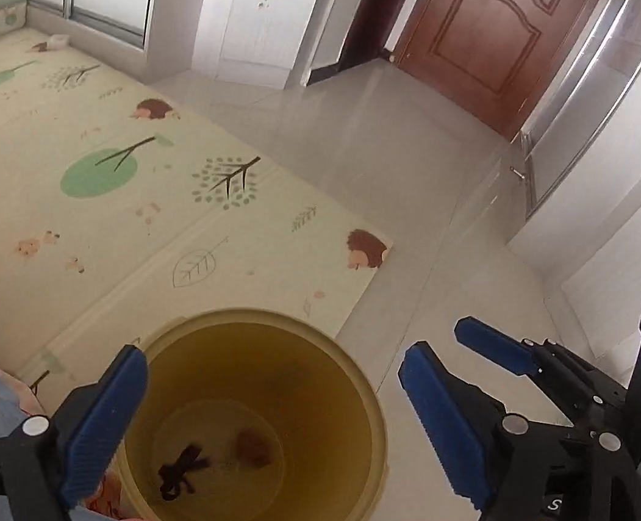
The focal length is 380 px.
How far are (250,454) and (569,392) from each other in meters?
0.510

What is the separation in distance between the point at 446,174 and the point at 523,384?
2.814ft

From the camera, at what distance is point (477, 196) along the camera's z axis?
1.402m

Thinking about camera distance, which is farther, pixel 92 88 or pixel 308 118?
pixel 308 118

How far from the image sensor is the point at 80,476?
0.057 m

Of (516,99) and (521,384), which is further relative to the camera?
(516,99)

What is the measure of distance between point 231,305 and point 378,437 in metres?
0.415

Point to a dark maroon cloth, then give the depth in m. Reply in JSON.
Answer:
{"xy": [182, 470], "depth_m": 0.480}

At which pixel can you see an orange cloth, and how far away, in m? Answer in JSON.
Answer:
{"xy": [255, 447], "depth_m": 0.549}

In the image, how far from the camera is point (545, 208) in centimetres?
110.3

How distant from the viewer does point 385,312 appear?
2.782 feet

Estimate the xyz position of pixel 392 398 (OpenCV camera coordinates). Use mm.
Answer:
(150, 277, 718)

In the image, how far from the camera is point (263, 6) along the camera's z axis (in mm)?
1049

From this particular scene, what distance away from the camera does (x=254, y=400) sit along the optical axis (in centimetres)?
57.4

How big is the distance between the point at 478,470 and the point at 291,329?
0.362m

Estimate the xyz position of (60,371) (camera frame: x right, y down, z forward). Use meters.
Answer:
(-0.423, 0.189, 0.493)

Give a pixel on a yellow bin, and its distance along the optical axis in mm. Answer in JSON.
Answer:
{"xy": [255, 324], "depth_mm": 410}

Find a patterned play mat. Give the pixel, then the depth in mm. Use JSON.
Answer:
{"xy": [128, 183], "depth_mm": 788}

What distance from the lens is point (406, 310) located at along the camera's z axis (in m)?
0.875

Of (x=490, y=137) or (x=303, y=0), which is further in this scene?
(x=490, y=137)

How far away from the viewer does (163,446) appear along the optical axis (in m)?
0.490
